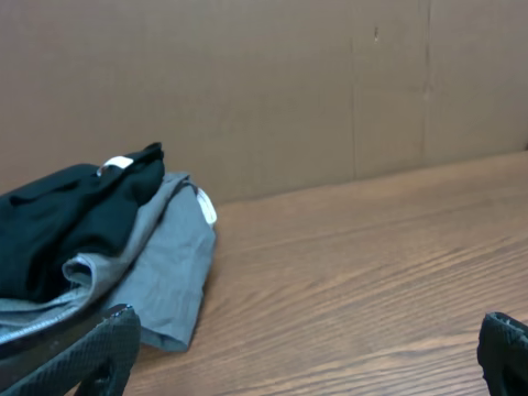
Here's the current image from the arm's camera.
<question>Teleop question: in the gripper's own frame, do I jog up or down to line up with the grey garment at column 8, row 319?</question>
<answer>Move down.</answer>
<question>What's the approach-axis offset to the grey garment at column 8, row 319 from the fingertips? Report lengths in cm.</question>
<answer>14.4 cm ahead.</answer>
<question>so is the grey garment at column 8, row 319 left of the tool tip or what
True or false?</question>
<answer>true</answer>
